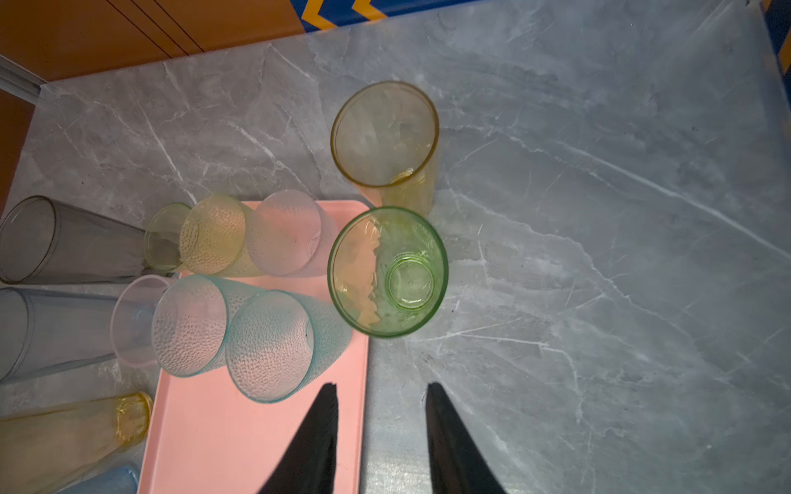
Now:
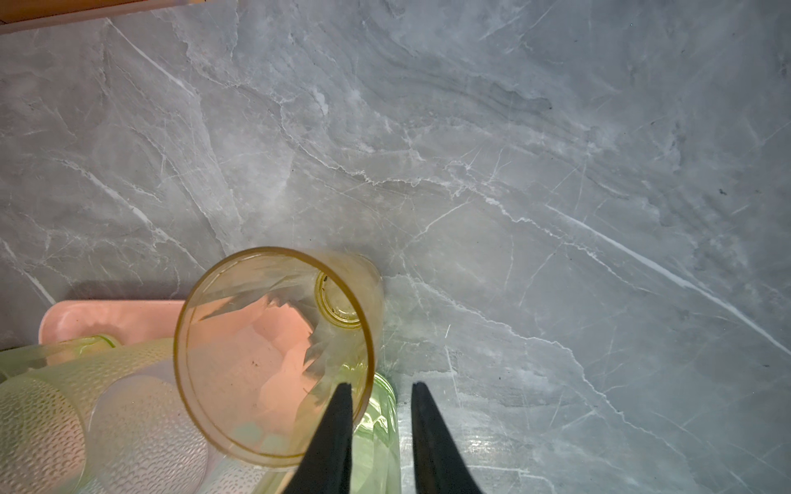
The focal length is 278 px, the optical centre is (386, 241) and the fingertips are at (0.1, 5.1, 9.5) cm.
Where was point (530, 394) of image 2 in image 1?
[548, 279]
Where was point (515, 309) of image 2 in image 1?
[533, 213]
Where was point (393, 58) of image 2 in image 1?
[446, 55]
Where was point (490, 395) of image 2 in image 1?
[514, 280]
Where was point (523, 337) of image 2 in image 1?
[540, 234]
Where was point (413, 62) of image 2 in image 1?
[460, 57]
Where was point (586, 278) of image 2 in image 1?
[589, 190]
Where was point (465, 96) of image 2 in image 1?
[495, 75]
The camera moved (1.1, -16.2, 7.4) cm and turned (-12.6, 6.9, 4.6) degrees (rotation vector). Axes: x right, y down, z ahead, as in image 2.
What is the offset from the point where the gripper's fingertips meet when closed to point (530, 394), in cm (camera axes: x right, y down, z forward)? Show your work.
Match in image 1: (548, 279)
Lens distortion: small
With the camera's turn undone = (548, 279) rotated by (12.6, -6.9, -4.6) degrees = (506, 206)
Disparity in y = 206 - 394 = -188 px
Pixels from centre = 206 - 241 = -35 px
Depth = (focal length × move down - pixels from centre × move ahead) / disparity = (278 × (-16.2) - (-35) × 7.4) / (-188) = (-4503.6 - (-259)) / (-188) = -4244.6 / (-188) = 22.6 cm
Right of the camera ≈ 11.7 cm
Down from the camera ≈ 11.7 cm
Offset = (right, down, depth) - fingertips = (11.7, 11.7, 22.6) - (0.1, 5.1, 9.5) = (11.6, 6.6, 13.1) cm
If I closed now, would that point be between the fingertips? no
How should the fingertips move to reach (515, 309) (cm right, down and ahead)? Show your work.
Match in image 1: (533, 213)
Lens distortion: small
With the camera's turn undone = (533, 213) rotated by (12.6, -6.9, -4.6) degrees = (494, 142)
Disparity in y = 142 - 309 = -167 px
Pixels from centre = 142 - 241 = -99 px
Depth = (focal length × move down - pixels from centre × move ahead) / disparity = (278 × (-16.2) - (-99) × 7.4) / (-167) = (-4503.6 - (-732.6)) / (-167) = -3771 / (-167) = 22.6 cm
Right of the camera ≈ 10.5 cm
Down from the camera ≈ 5.2 cm
Offset = (right, down, depth) - fingertips = (10.5, 5.2, 22.6) - (0.1, 5.1, 9.5) = (10.4, 0.1, 13.1) cm
If I closed now, would that point be between the fingertips? no
